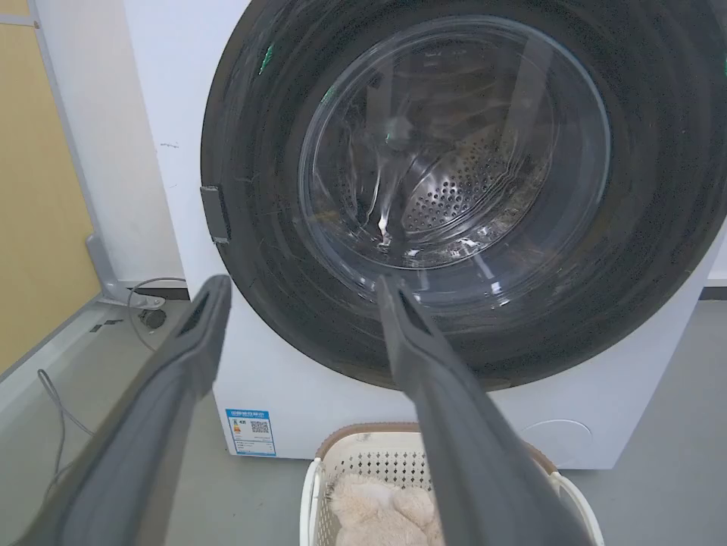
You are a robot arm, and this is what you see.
**At what distance from the camera does the surface at <172, 80> appear? (Unit: mm) Number only.**
333

**How far away from the viewer does the surface at <326, 156> sit? (Unit: mm) Number only.**
403

**how far is the surface at <172, 80> from the surface at <120, 340> in real life
(Unit: mm) Number only.**
839

**Camera-to-surface at <262, 523> range? (Unit: mm) Number only.**
546

**Let me know the depth of the surface at <367, 368>. (Unit: mm) Number only.**
469

**Could you estimate how far the surface at <288, 245> is from the camera? (Unit: mm) Number only.**
415

**How far is the surface at <262, 523> from the surface at <647, 362>? (Unit: mm) Number only.**
573

**Please compare the surface at <120, 340> and the surface at <647, 362> and say which is nearer to the camera.**
surface at <647, 362>

